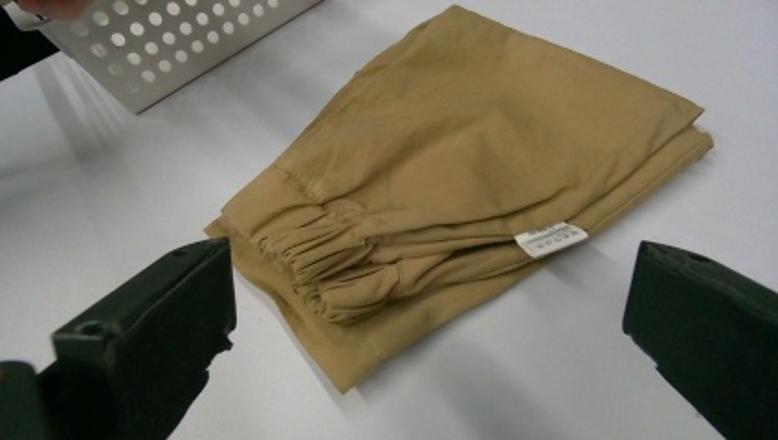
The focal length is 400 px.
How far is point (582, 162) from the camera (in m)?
0.200
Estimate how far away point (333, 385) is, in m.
0.178
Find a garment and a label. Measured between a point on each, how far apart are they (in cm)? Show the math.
Garment: at (459, 165), depth ≈ 20.1 cm
Label: at (547, 239), depth ≈ 17.2 cm
Gap across the image ≈ 4.9 cm
Depth gap = 20.1 - 17.2 = 2.9 cm
Total distance = √(gap across the image² + depth gap²) = √(4.9² + 2.9²) = 5.7 cm
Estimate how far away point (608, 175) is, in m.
0.189
